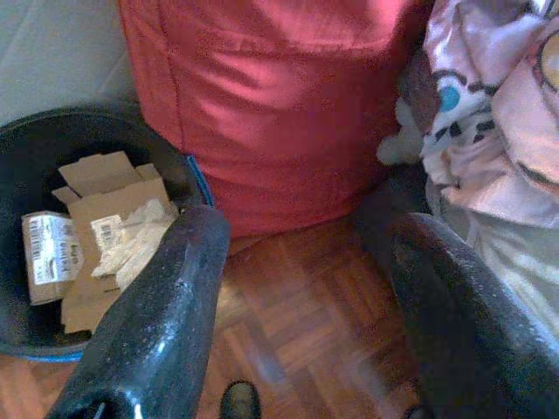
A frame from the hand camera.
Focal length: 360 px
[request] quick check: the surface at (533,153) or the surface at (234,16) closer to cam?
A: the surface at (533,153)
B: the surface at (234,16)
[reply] B
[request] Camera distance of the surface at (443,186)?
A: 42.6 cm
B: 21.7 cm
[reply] A
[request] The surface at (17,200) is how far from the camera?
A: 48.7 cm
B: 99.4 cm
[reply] A
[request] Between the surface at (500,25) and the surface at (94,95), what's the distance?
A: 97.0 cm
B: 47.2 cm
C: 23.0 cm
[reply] B
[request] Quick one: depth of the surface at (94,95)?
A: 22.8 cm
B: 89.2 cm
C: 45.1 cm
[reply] C
